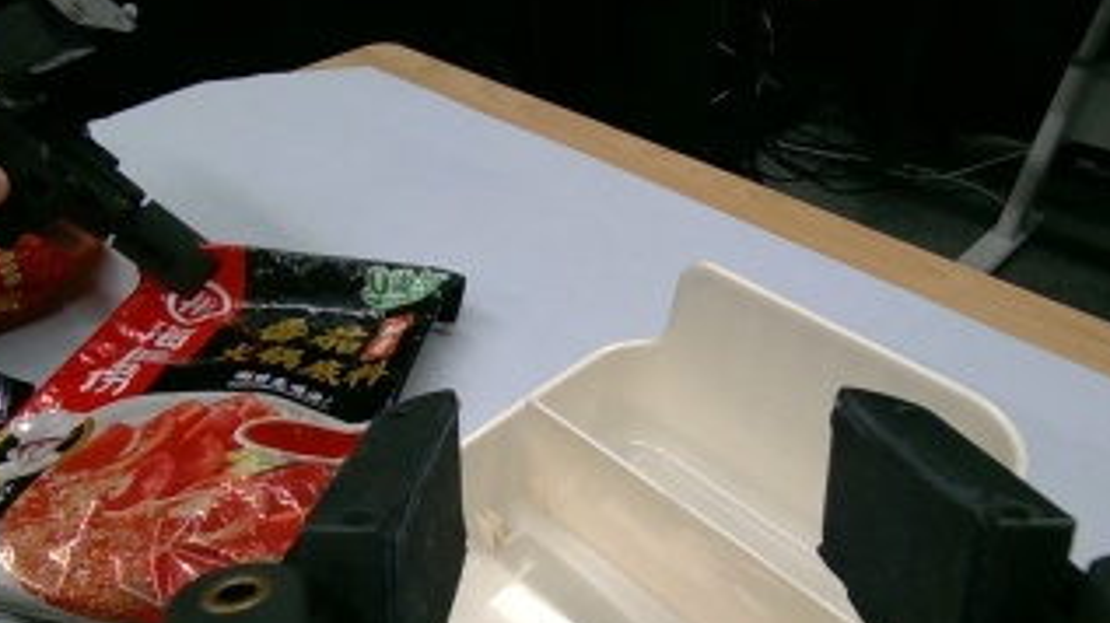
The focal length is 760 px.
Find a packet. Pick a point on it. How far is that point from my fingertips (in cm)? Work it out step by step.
Where the fingertips would meet: pixel (640, 436), depth ≈ 11.2 cm
Packet: pixel (152, 477), depth ≈ 25.8 cm
Ahead = object depth − fingertip depth = 25.8 − 11.2 = 14.6 cm
Right of the fingertips ≈ -15.5 cm
Down from the fingertips ≈ 2.3 cm
Distance = √(ahead² + right² + down²) = √(14.6² + (-15.5)² + 2.3²) = 21.4 cm
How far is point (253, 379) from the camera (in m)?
0.311
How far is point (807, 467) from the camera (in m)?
0.267
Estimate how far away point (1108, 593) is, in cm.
6.3
